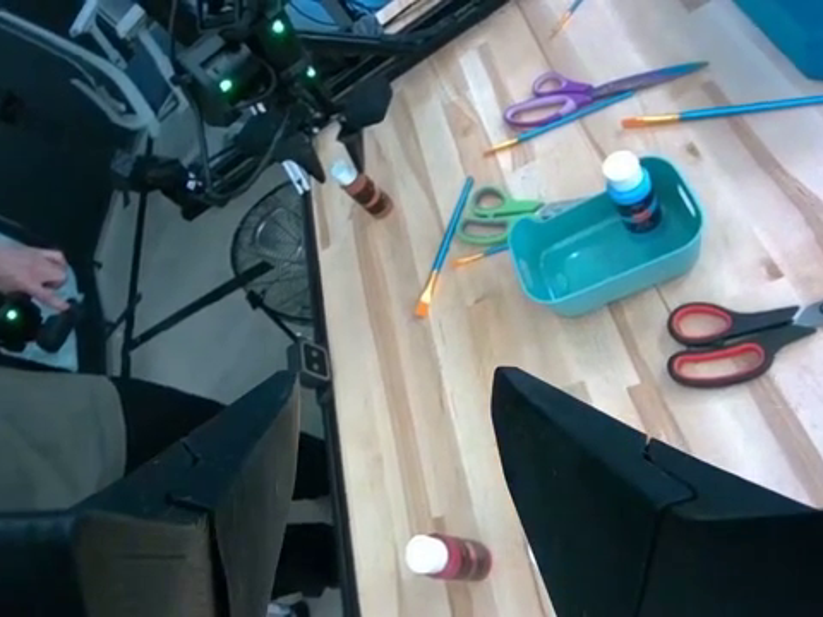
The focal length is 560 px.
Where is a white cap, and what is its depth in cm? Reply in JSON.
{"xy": [427, 549], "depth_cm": 42.6}
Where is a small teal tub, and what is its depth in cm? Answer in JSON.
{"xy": [587, 263], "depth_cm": 54.4}
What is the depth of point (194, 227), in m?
2.71
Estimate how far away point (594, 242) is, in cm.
54.9
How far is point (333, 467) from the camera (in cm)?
62.9
